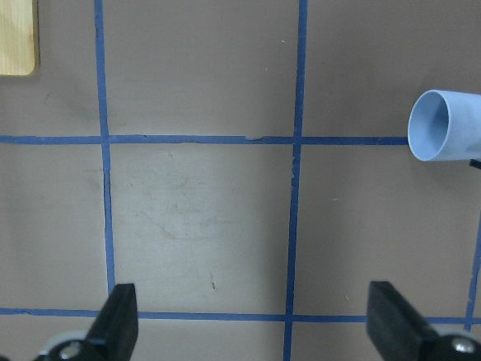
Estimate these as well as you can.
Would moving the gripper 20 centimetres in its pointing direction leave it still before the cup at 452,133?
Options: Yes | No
Yes
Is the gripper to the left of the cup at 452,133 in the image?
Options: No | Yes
Yes
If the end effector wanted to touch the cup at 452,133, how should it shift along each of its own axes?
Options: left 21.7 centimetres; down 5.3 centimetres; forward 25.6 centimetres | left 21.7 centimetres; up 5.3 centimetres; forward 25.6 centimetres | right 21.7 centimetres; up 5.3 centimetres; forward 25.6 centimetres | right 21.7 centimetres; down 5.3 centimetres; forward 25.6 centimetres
right 21.7 centimetres; up 5.3 centimetres; forward 25.6 centimetres
